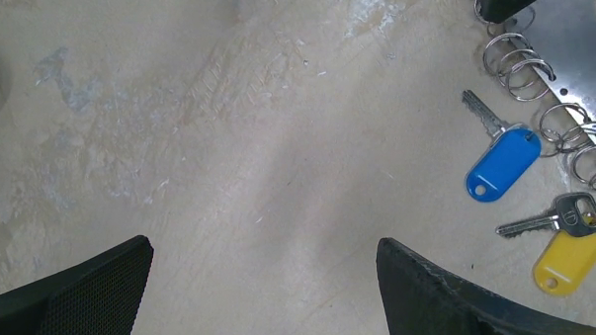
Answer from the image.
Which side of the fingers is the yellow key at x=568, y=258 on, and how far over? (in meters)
Approximately 0.169 meters to the right.
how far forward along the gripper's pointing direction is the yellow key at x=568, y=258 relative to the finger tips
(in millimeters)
Around 31 millimeters to go.
